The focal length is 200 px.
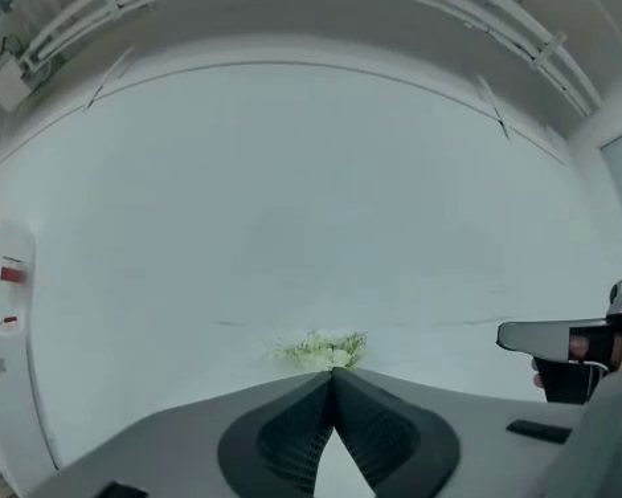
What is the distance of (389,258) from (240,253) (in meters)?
0.44

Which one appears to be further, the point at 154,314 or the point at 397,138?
the point at 397,138

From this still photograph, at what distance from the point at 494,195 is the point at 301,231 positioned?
87.0 cm

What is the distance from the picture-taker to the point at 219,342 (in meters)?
0.49

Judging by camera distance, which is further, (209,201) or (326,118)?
(326,118)

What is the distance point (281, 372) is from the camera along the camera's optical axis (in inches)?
18.49

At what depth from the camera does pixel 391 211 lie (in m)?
0.61

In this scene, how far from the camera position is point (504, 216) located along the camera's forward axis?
0.65 m

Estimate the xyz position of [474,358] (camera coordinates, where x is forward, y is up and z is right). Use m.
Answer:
(0.487, -0.369, 0.550)

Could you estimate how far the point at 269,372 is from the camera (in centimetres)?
46.9

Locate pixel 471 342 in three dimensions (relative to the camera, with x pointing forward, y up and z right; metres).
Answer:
(0.502, -0.311, 0.537)

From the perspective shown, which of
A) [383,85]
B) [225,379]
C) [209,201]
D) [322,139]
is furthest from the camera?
[383,85]

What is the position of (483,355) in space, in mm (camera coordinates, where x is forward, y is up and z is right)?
(489, -370, 599)

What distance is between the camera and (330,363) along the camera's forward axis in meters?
0.39

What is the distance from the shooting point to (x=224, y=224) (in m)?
0.58

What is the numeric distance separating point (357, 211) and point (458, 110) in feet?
3.17

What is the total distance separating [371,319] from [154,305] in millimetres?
634

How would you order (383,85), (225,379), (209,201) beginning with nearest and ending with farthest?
1. (225,379)
2. (209,201)
3. (383,85)

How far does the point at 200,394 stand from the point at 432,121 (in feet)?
4.52

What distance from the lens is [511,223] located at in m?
0.64

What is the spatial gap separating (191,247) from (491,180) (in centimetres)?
123.5

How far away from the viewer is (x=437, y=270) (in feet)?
1.85

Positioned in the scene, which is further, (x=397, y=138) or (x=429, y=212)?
(x=397, y=138)
